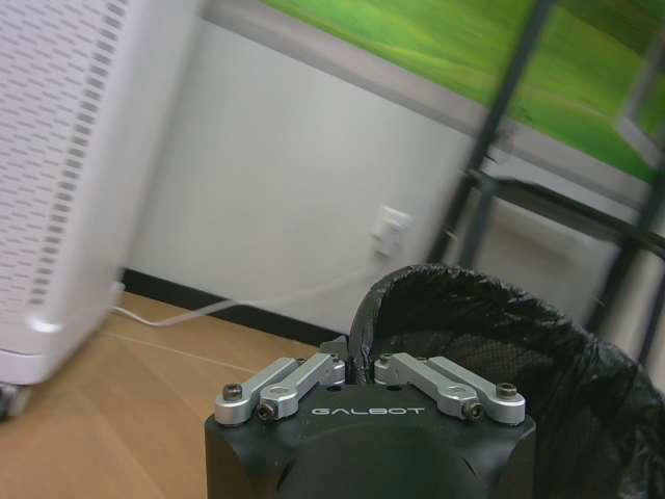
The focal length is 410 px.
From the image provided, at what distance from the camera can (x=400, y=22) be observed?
1.002 m

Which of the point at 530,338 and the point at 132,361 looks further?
the point at 132,361

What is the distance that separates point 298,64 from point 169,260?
0.584 metres

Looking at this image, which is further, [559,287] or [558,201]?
[559,287]

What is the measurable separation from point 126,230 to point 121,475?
41.6 centimetres

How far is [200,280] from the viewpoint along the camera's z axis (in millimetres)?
1070

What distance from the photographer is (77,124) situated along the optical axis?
475 mm

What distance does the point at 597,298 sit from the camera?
1.121 metres

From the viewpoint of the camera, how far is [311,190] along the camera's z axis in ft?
3.482

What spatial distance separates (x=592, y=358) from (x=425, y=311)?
0.368 ft

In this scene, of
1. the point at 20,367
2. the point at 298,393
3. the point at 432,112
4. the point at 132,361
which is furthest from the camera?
the point at 432,112

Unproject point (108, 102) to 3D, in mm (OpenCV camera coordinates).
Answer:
(-270, -183, 486)

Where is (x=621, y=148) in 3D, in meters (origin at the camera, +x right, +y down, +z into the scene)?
(0.826, -0.308, 1.165)

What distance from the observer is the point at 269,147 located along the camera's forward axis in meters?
1.021

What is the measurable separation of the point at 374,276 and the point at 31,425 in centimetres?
80.3

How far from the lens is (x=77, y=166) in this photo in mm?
489

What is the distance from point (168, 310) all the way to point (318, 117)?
61.1 cm

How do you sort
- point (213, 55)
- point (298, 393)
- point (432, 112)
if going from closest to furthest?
1. point (298, 393)
2. point (213, 55)
3. point (432, 112)

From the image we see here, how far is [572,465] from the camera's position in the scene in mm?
266

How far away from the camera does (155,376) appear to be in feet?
2.454

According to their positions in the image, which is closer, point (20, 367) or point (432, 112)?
point (20, 367)

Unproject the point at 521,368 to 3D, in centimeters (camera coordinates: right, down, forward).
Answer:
(13.1, 7.9, 28.5)

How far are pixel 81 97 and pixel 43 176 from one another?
0.339ft
